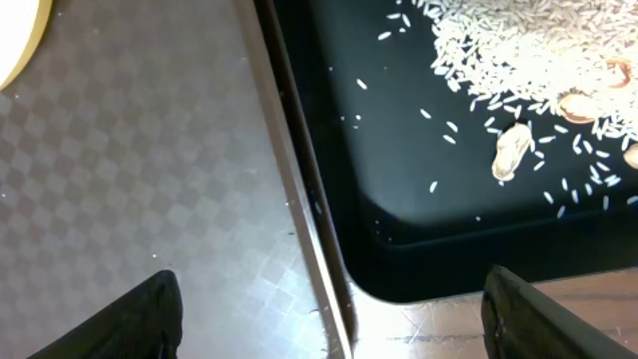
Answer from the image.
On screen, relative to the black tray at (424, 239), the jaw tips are lower.
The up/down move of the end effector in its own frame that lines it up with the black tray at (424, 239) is 66 millimetres down.
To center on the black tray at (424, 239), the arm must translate right.
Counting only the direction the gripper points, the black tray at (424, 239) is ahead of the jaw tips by 114 millimetres.
